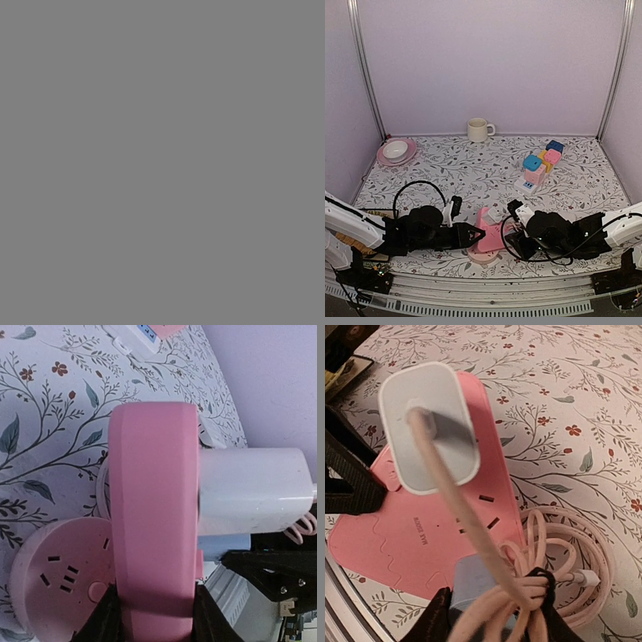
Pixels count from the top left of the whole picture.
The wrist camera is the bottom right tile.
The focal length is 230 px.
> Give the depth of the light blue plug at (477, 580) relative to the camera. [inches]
3.5 in
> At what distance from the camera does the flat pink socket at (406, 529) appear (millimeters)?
111 mm
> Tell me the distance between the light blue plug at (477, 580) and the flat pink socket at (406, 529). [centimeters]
4.7 cm
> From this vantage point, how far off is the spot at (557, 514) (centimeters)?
19.1 cm
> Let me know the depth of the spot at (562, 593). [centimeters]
16.1 cm
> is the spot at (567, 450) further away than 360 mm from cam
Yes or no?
No
